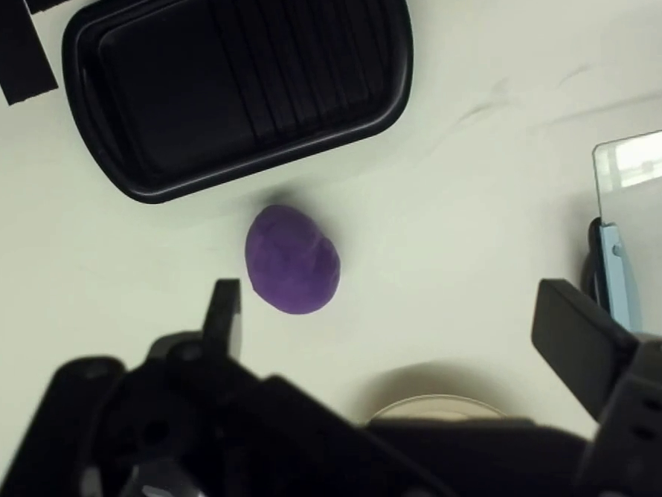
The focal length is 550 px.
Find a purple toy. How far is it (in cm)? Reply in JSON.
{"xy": [291, 252], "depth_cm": 39.4}
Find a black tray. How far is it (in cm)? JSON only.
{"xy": [237, 62], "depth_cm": 41.2}
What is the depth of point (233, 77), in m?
0.41
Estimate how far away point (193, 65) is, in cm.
41.8
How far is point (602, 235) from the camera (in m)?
0.36
